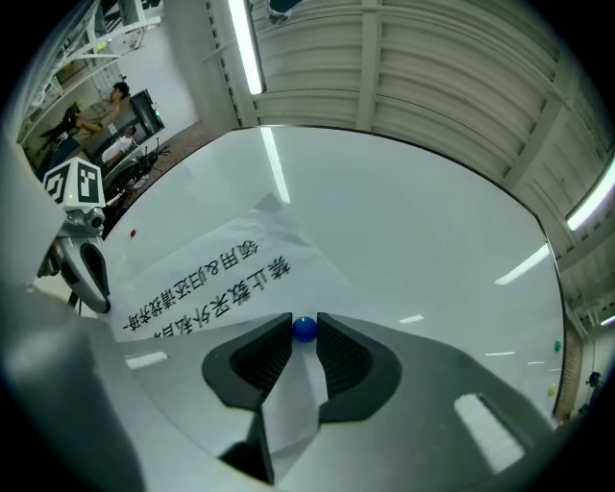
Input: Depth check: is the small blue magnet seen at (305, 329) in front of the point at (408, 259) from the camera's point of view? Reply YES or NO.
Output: YES
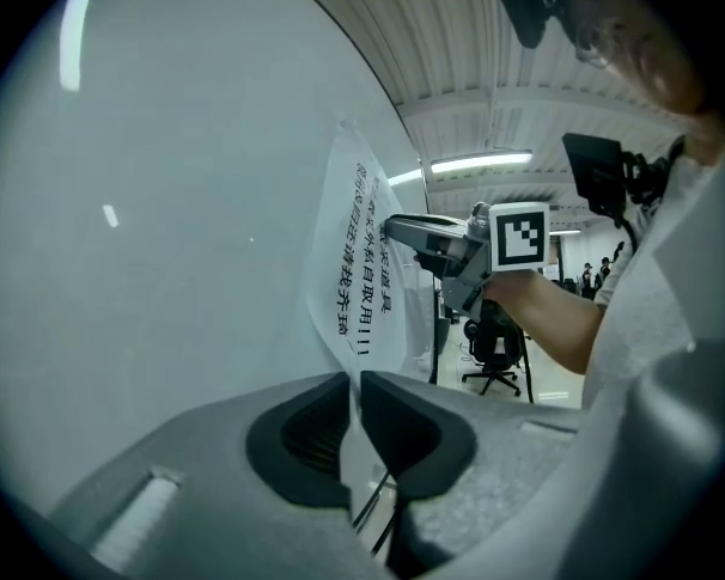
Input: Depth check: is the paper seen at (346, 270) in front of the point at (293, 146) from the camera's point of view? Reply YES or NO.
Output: NO
